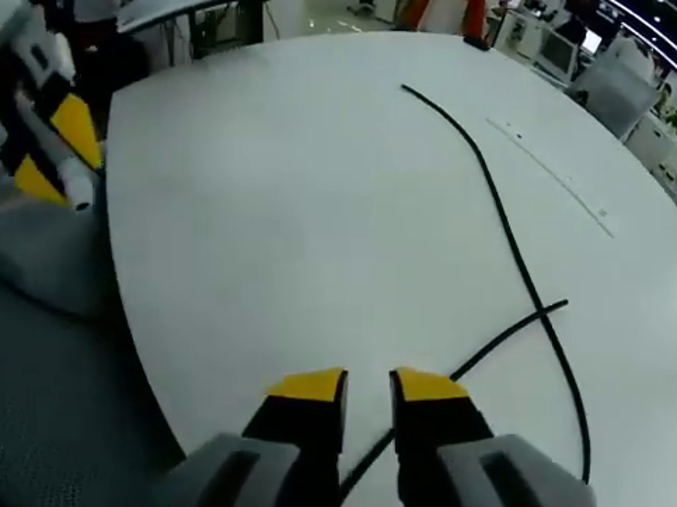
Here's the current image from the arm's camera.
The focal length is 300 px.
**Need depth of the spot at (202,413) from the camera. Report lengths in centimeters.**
about 17.4 centimeters

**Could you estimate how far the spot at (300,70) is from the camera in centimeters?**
about 45.3 centimeters

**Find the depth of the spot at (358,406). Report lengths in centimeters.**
about 18.8 centimeters

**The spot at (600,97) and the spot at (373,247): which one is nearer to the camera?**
the spot at (373,247)

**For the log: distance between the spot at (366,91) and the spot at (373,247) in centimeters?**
about 30.1 centimeters

